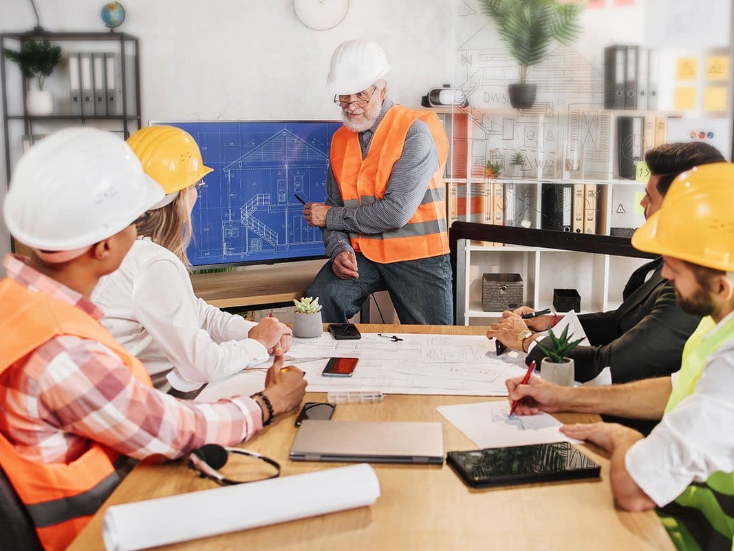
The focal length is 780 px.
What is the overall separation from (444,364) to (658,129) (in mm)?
1563

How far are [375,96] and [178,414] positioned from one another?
91.8 inches

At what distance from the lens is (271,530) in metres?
1.13

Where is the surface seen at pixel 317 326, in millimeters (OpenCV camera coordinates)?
(-144, 149, 2274)

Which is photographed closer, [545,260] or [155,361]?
[155,361]

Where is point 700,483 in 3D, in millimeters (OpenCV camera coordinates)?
(573, 356, 1340)

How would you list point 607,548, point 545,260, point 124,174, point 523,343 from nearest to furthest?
point 607,548, point 124,174, point 523,343, point 545,260

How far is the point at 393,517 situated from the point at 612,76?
2362 millimetres

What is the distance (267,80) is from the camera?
446 cm

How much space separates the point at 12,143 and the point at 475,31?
2.80 meters

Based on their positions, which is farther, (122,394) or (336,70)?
(336,70)

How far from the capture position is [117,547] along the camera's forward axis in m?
1.05

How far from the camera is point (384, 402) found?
1690 mm

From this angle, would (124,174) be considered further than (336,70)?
No

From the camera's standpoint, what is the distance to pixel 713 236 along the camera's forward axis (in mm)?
1196

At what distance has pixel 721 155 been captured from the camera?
6.40 feet

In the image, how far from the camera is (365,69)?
11.0 feet

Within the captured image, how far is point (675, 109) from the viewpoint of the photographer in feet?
9.73

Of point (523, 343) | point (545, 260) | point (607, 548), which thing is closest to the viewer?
point (607, 548)

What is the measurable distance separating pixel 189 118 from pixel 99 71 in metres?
0.54

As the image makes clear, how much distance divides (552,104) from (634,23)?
423mm

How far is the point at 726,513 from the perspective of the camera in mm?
1266

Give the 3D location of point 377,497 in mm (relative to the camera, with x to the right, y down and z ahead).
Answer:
(16, 340, 1198)
